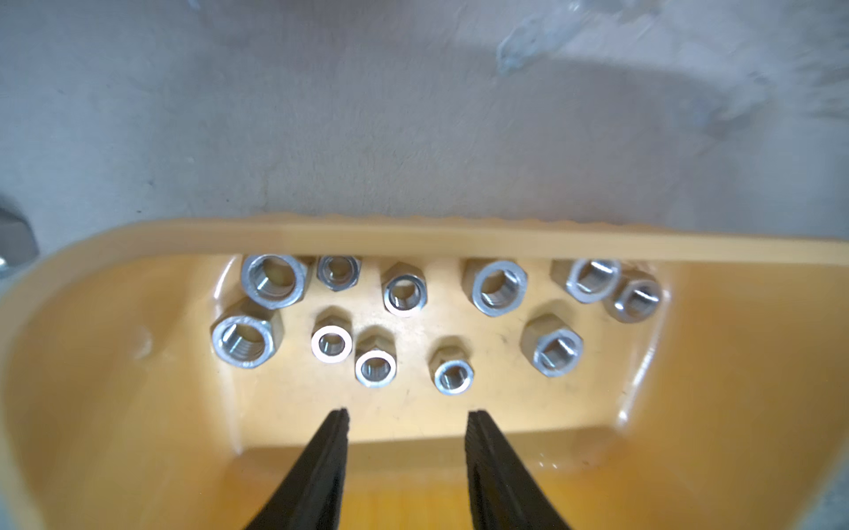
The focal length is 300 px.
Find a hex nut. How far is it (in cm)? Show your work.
Position in the image: (275, 274)
Opposite edges: (241, 279), (307, 284)
Apparent size = sqrt((307 - 241)^2 + (284 - 279)^2) = 66 px
Actual size ≈ 2.5 cm
Distance = focal length * actual size / apparent size = 300 * 2.5 / 66 = 11.4 cm
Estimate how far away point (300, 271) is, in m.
0.113
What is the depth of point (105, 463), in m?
0.089
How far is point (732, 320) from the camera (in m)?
0.123
